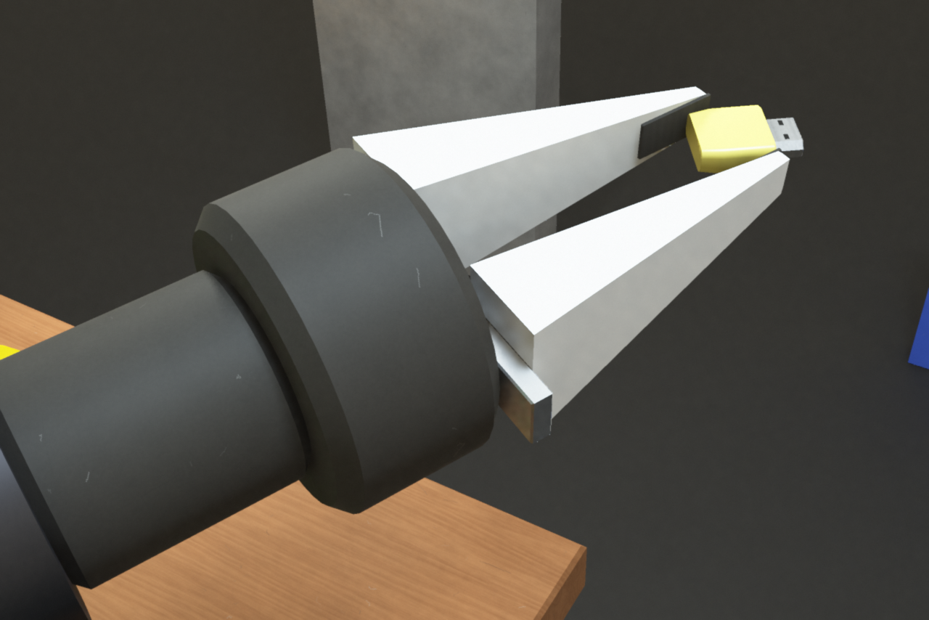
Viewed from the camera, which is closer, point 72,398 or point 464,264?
point 72,398

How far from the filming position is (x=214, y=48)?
2.262 meters

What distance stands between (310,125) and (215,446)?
5.987ft

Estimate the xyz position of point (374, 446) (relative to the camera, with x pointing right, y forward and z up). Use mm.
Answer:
(-20, 258, -30)

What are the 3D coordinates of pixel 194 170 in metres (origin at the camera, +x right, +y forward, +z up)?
(-0.441, 1.935, 0.227)

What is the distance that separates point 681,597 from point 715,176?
1.024 meters

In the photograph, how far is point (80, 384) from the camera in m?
0.248

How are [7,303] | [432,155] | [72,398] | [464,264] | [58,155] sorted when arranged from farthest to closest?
[58,155] → [7,303] → [464,264] → [432,155] → [72,398]

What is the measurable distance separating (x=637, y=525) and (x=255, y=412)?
3.715 feet

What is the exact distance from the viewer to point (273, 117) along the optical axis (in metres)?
2.056

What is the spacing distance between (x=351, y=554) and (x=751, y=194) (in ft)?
0.860

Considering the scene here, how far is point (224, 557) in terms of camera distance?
504 millimetres

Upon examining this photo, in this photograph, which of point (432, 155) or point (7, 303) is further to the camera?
point (7, 303)

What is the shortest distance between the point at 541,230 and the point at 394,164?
129.9 centimetres

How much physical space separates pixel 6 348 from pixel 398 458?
357mm

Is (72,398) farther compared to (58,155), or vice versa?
(58,155)

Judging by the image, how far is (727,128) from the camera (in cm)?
33.4

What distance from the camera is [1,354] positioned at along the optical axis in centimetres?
55.6

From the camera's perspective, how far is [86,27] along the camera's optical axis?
2348 millimetres

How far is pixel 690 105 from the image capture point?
33.9 cm

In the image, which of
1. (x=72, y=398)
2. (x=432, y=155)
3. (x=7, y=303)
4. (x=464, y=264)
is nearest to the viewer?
(x=72, y=398)

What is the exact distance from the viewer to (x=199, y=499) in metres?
0.257

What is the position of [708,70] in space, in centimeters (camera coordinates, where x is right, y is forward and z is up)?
(43.9, 213.3, 43.0)
